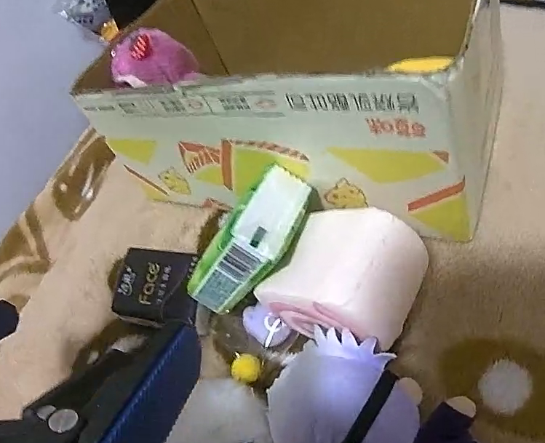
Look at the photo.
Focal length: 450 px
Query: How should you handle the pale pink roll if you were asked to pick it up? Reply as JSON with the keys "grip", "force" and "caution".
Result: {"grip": "close around the sides of the roll", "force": "gentle, as it looks soft", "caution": "avoid knocking the items that are right beside it"}
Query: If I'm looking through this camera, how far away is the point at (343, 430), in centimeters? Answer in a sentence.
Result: Along the camera's viewing axis, the point at (343, 430) is 15.9 centimeters out.
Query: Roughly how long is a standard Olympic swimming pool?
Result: 50 metres
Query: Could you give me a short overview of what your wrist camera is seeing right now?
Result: An open cardboard box with yellow and red patterns stands on a tan, fuzzy surface, with a pink item peeking out of it. In front of it are a green and white package with a barcode, a small black box, a pale pink roll and some pale purple items. Dark parts that look like your gripper show at the lower edge.
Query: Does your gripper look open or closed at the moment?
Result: It looks open.
